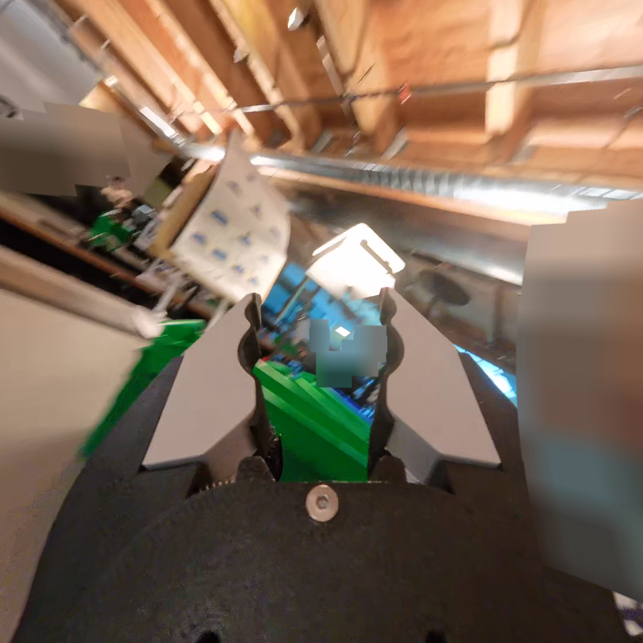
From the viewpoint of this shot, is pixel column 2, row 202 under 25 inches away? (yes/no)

No

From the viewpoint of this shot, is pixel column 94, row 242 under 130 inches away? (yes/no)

Yes

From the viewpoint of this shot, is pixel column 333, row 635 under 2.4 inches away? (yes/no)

Yes

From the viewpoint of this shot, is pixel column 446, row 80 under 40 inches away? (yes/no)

No

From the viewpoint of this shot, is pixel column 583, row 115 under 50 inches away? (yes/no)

No

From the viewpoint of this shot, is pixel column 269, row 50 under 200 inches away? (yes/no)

Yes

